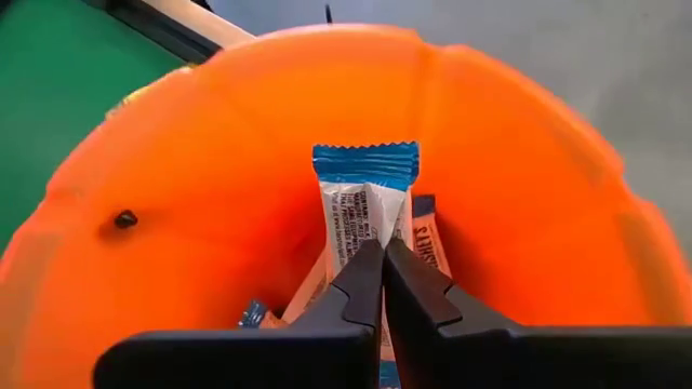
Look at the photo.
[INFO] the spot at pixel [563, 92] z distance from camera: 110.4 cm.
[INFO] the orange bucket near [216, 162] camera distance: 14.2 cm.
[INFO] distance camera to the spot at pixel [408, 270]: 8.0 cm.
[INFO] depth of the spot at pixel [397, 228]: 10.5 cm.
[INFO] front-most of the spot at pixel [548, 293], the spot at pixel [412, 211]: The spot at pixel [548, 293].
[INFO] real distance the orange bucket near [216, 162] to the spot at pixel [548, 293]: 13.3 cm.
